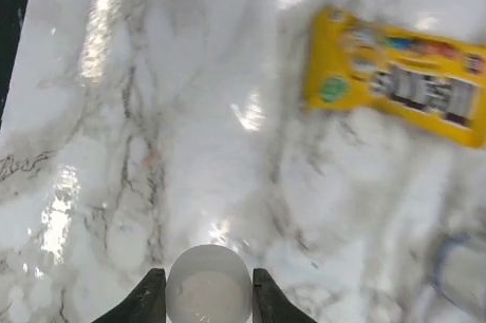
(1) distance from fingertips to the yellow candy bag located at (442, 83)?
A: 10.9 cm
B: 19.1 cm
C: 33.4 cm
D: 6.2 cm
Solution: B
